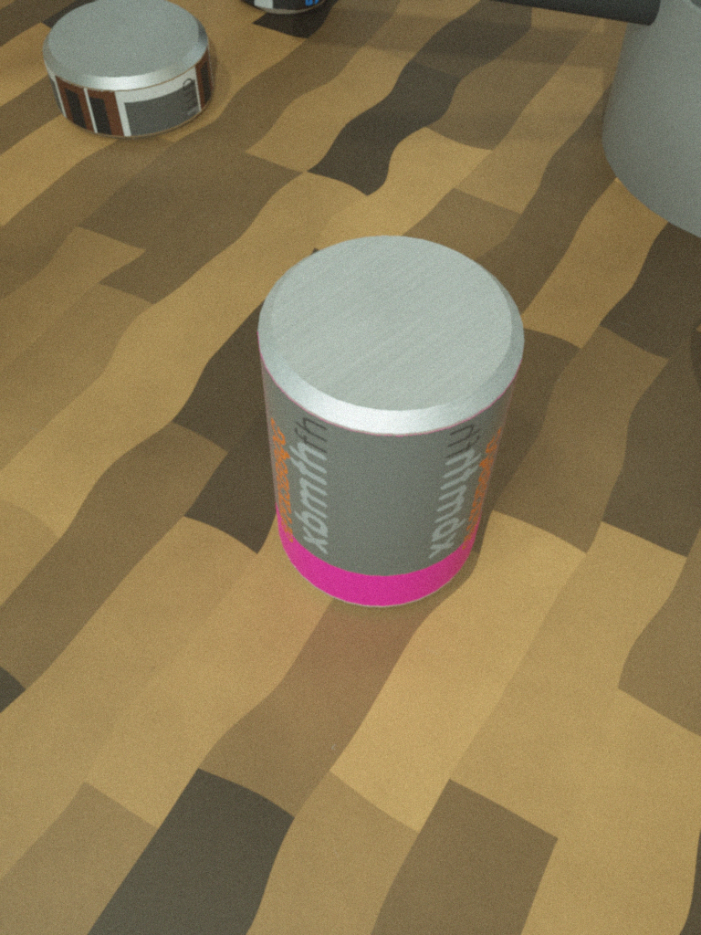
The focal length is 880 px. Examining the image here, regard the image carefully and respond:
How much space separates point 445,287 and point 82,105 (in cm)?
28.9

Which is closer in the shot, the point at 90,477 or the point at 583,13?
the point at 90,477

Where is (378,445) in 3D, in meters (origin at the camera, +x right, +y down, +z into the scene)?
(0.007, -0.006, 0.229)

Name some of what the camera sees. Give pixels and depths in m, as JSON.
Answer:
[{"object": "can", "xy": [129, 68], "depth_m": 0.439}]

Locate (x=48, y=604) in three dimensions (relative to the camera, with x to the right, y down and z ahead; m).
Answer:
(-0.107, 0.049, 0.312)

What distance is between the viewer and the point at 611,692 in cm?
29.6

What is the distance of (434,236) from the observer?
1.390 feet

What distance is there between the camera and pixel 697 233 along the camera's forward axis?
0.425 m

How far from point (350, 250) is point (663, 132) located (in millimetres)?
228

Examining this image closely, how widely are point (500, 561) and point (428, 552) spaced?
5.2 cm

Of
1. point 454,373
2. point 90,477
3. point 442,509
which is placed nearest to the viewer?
point 454,373

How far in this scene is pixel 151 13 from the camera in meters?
0.468

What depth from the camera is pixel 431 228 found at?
0.427m

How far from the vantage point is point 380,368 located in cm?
23.1

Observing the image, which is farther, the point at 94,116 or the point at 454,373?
the point at 94,116

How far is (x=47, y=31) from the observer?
52.1cm

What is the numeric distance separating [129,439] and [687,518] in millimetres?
220

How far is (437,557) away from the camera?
0.947ft
